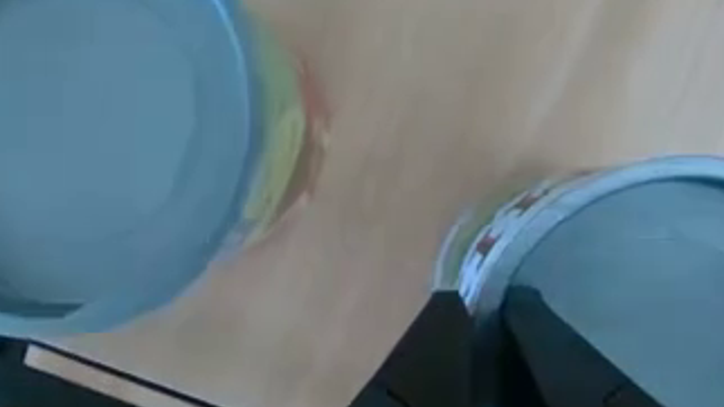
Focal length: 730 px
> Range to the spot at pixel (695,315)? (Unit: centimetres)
The depth is 10.8 centimetres.
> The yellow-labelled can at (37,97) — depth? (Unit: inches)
4.4 inches.
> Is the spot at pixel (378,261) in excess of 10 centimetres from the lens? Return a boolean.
True
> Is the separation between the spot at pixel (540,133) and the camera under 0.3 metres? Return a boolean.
True
